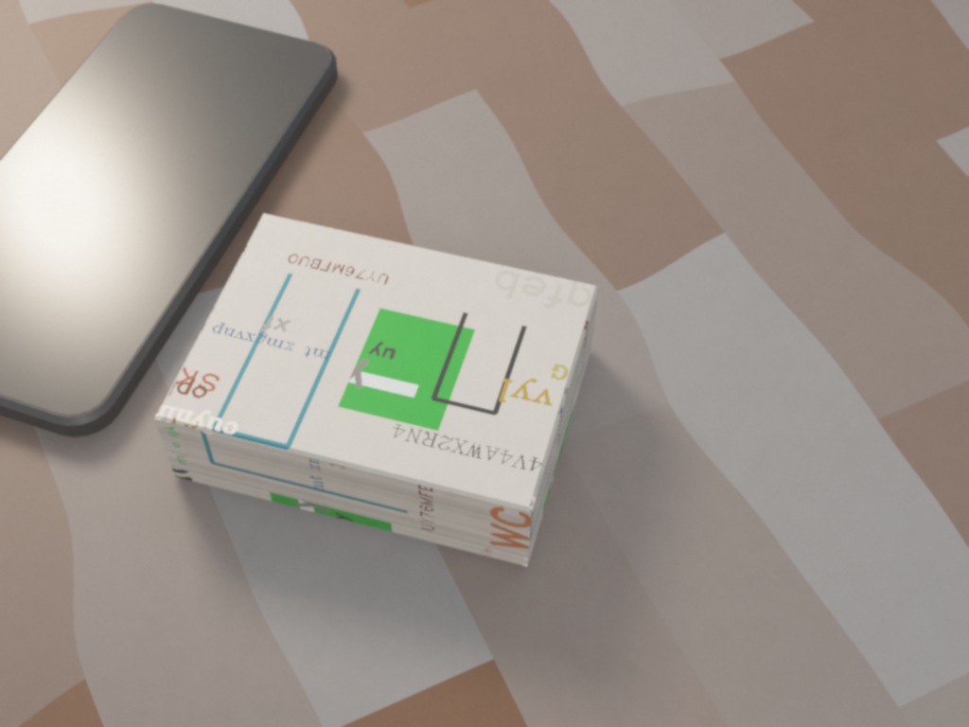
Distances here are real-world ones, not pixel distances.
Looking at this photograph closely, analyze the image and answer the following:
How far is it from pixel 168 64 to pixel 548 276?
15.0 centimetres

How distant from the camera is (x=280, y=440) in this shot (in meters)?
0.281

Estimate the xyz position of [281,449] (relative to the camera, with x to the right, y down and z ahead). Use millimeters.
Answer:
(-45, 19, 281)

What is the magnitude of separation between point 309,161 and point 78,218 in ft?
0.222

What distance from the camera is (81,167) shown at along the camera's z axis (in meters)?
0.357

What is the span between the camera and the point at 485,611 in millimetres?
286

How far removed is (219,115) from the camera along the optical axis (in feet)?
1.216

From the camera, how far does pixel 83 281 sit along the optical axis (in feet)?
1.090

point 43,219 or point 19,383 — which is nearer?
point 19,383

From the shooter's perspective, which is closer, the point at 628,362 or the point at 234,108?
the point at 628,362

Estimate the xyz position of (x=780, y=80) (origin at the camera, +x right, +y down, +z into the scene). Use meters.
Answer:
(0.092, -0.088, 0.394)

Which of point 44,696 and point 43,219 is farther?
point 43,219

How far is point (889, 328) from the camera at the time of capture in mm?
335

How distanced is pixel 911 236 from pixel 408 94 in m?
0.154

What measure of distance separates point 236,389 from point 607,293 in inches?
4.21

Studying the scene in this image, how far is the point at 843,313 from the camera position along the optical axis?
33.8 centimetres

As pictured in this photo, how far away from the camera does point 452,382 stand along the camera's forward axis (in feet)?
0.955
